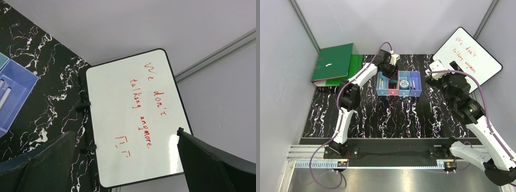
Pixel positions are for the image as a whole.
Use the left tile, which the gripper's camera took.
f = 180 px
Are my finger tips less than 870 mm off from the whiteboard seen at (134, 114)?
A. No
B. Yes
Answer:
B
